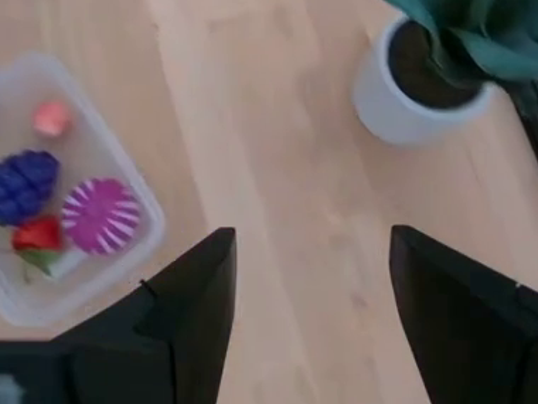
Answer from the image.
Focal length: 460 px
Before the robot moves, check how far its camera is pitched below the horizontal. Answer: around 79°
